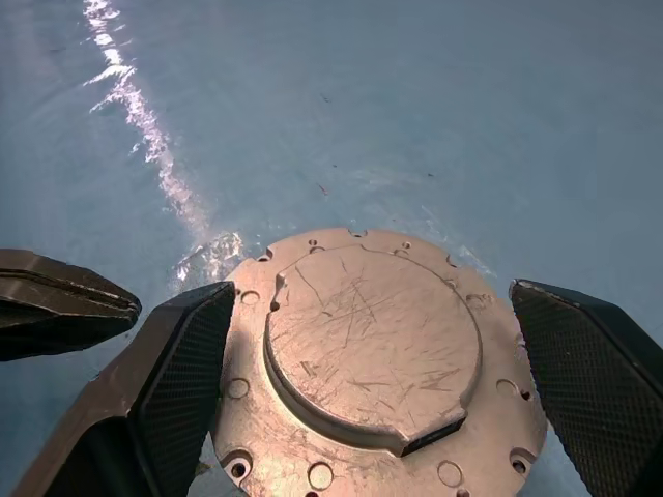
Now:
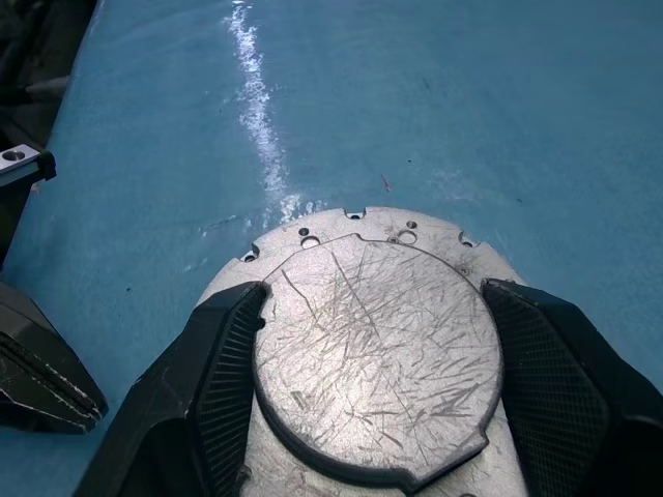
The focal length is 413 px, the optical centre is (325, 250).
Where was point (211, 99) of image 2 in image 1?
[142, 154]
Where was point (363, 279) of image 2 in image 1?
moved
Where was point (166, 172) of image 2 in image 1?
[121, 228]
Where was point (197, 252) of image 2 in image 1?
[176, 288]
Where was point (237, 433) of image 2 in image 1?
on the gripper
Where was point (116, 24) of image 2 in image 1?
[19, 105]
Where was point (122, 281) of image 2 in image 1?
hidden
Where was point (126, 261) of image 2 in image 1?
hidden
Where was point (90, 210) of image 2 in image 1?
hidden
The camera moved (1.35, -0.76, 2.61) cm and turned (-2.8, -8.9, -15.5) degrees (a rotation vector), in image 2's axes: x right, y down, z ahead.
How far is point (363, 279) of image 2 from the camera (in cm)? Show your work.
In image 1: it moved, so can't triangulate
Depth ≈ 9.9 cm
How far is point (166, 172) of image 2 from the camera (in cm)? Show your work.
In image 1: (121, 228)
Lens distortion: small
Without the rotation = (121, 228) rotated by (2.8, 8.9, 15.5) degrees = (209, 167)
Parallax in x = 209 - 166 = 43 px
Pixels from centre = 209 - 325 = -116 px
Depth = (focal length × move right - pixels from centre × move ahead) / parallax = (413 × 1.35 - (-116) × 2.61) / 43 = (557.55 - (-302.76)) / 43 = 860.31 / 43 = 20.0 cm
